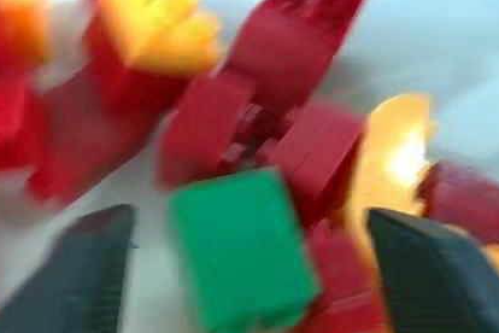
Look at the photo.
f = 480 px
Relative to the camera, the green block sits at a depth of 123 mm.
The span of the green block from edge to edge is 32 mm.
